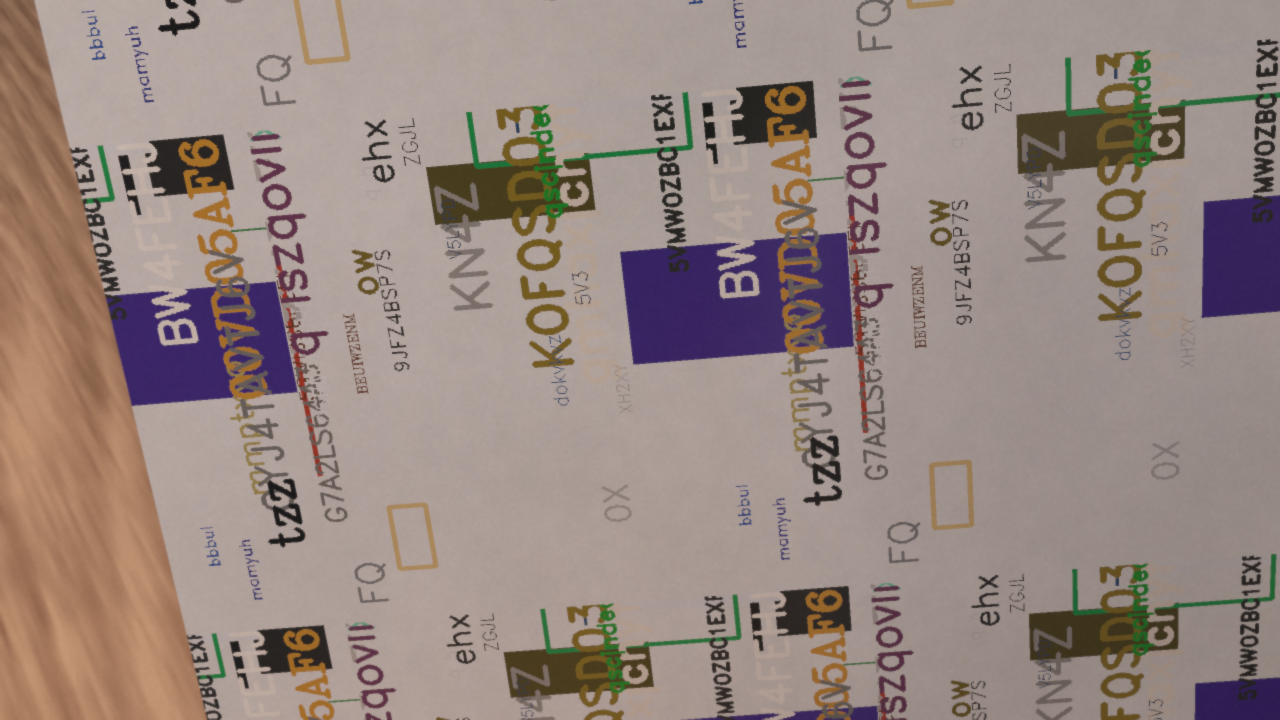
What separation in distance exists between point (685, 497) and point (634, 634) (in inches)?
1.15

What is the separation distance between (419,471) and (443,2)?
0.082m

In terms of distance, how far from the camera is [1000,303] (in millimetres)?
337

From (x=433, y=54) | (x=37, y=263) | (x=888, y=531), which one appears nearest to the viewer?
(x=433, y=54)

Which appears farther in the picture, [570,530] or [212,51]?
[570,530]

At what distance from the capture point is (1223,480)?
0.351 m

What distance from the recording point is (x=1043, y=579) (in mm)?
361

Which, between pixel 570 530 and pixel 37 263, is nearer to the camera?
pixel 570 530

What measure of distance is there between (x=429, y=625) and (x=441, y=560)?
1.4 cm

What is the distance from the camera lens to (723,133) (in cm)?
32.5

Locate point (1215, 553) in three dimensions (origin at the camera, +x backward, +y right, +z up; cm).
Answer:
(-35.8, 9.8, -3.3)

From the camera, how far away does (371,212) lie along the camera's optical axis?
333mm

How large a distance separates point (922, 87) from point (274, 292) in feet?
0.354

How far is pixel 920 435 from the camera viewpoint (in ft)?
1.144

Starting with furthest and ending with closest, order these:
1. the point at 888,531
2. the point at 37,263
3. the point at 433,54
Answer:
1. the point at 37,263
2. the point at 888,531
3. the point at 433,54

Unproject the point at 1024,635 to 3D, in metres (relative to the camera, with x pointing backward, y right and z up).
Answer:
(-0.366, 0.067, -0.048)

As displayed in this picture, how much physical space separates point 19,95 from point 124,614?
52.9 centimetres

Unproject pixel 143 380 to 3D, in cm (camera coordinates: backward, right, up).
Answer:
(-34.7, -8.2, -0.3)

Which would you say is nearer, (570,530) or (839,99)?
(839,99)

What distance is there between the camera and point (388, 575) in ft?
1.192

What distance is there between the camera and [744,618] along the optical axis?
14.40 inches

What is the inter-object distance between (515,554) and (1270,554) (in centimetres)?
12.8

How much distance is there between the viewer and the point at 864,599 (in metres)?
0.363
